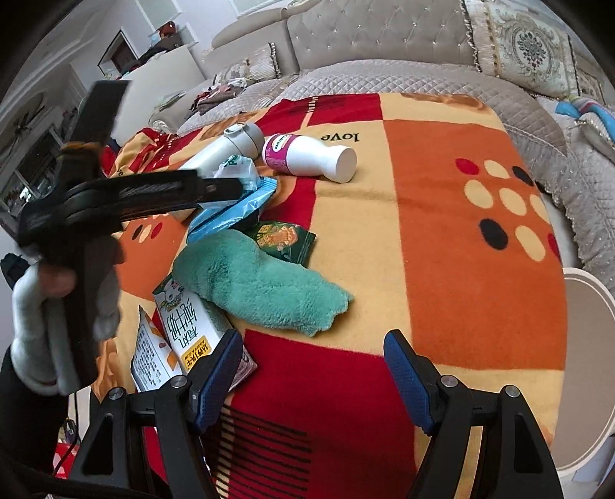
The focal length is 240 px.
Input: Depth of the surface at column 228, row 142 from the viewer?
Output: 27.2 centimetres, roughly.
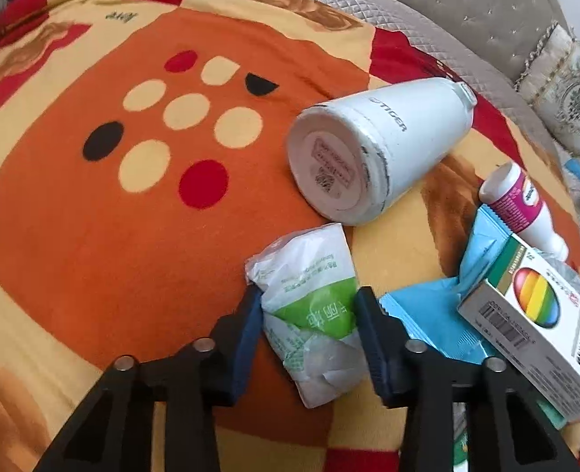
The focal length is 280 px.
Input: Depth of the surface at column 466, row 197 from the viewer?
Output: 19.6 centimetres, roughly.
